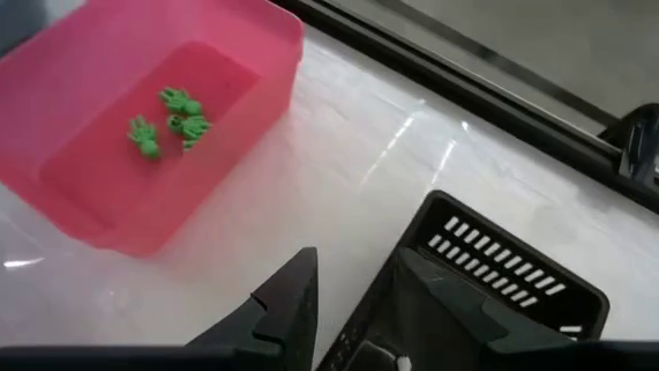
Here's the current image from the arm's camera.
| EE-frame vertical error the pink bin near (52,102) (m) | up: 0.033 |
| the pink bin distance along gripper axis (m) | 0.157 |
| L/R offset from the jaws to the pink bin (m) | left: 0.193 |
